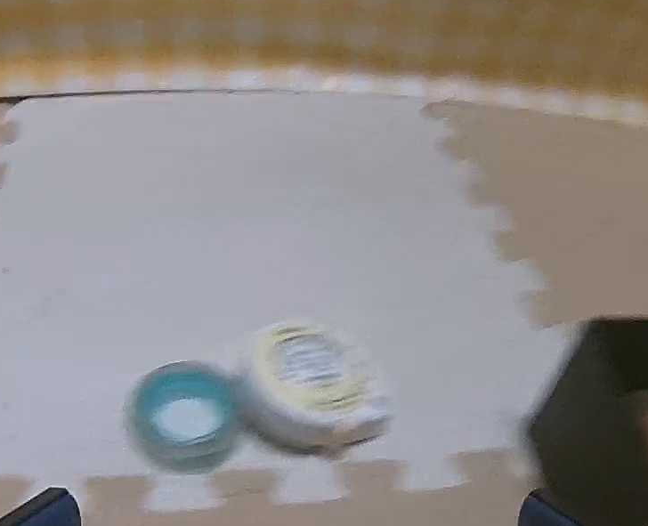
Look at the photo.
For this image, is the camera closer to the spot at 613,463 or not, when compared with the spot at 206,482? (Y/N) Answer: Y
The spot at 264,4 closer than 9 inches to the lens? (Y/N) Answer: N
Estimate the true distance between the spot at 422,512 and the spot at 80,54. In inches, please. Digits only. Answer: 14.3
